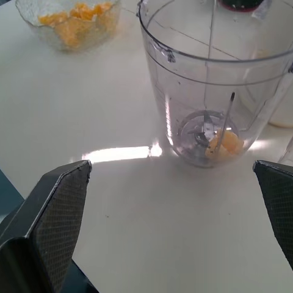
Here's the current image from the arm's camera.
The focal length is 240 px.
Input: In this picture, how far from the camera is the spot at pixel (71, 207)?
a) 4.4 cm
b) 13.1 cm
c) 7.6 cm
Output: c)
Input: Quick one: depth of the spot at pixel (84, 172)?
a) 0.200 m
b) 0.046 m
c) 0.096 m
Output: c)
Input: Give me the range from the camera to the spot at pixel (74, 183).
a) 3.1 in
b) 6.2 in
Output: a)
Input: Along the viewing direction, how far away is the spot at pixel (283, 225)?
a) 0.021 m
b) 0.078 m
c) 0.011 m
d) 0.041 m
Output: b)
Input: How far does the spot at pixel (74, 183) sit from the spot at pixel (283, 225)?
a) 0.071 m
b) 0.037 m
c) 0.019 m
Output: a)
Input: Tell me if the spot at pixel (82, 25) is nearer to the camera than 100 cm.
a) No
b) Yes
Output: b)
